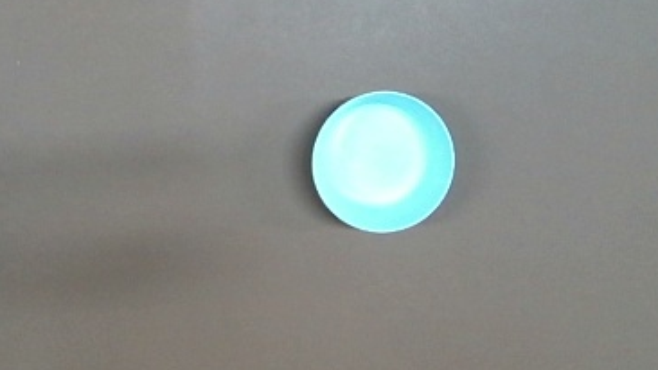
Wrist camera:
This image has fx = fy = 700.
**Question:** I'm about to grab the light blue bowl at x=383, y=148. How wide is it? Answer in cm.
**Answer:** 12.1cm

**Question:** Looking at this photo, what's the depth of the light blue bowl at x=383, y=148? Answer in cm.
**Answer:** 62.2cm

